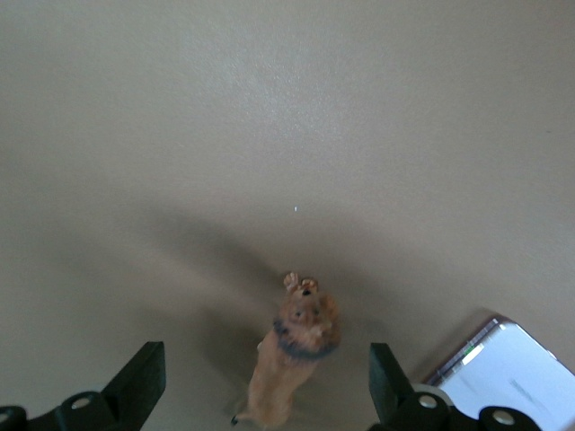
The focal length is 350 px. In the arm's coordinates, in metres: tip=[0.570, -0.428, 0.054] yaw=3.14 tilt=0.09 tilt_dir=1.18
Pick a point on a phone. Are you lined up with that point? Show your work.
Phone: pixel (501, 368)
Where the gripper would land: (272, 329)
Gap right in the image: about 0.145 m
Gap up in the image: about -0.049 m
Image right, in the arm's axes = (cos(yaw), sin(yaw)) = (cos(3.14), sin(3.14)) = (-1.000, 0.002)
Image up, in the arm's axes = (-sin(yaw), cos(yaw)) = (-0.002, -1.000)
Move = gap right * image right + gap up * image up = 0.145 * (-1.000, 0.002) + (-0.049) * (-0.002, -1.000) = (-0.145, 0.049) m
New position = tip + move = (0.570, -0.428) + (-0.145, 0.049) = (0.425, -0.379) m
Distance to move = sqrt((-0.145)^2 + 0.049^2) = 0.153 m
Lined up (within 0.02 m)? 0.153 >= 0.02, so no
